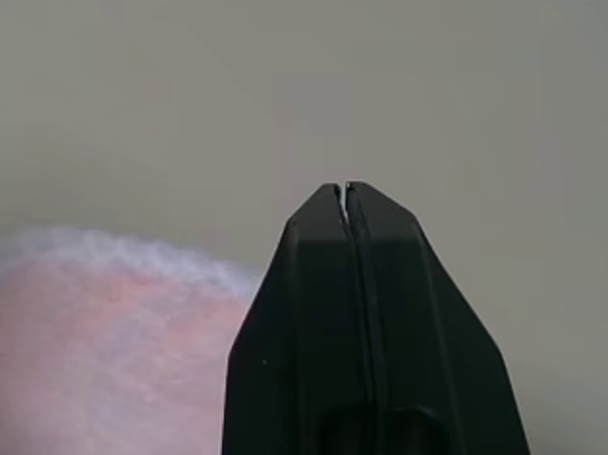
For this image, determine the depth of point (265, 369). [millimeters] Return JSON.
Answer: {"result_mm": 89}
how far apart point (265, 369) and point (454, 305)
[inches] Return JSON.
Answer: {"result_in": 1.0}
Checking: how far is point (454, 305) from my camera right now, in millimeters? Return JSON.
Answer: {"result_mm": 94}
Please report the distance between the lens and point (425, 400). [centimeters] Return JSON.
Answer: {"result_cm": 8.2}
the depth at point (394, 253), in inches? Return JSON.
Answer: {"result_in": 3.9}
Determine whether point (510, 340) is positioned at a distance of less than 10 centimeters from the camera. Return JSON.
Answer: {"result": false}
